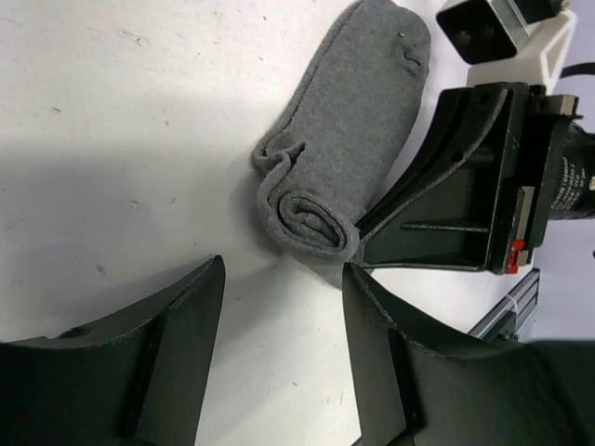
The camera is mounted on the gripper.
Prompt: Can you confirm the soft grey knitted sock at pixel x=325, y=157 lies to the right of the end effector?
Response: yes

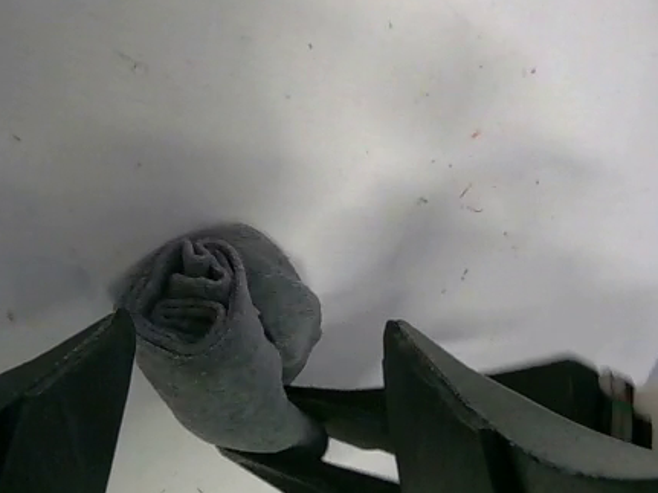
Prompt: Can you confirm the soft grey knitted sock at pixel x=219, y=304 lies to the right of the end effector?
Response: no

